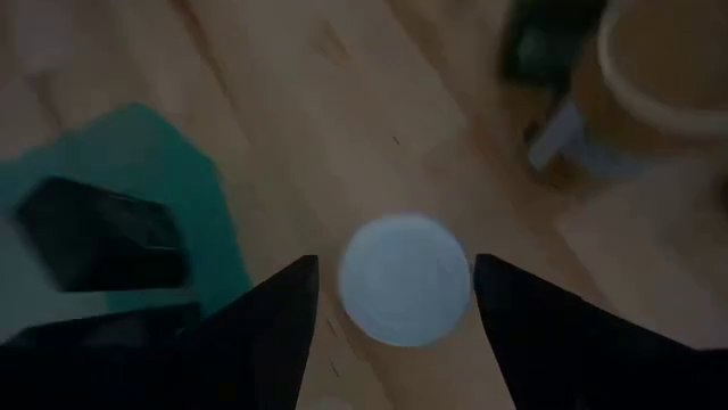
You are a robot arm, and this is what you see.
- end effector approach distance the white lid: 0.5 inches
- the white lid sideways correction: 0.1 inches to the right
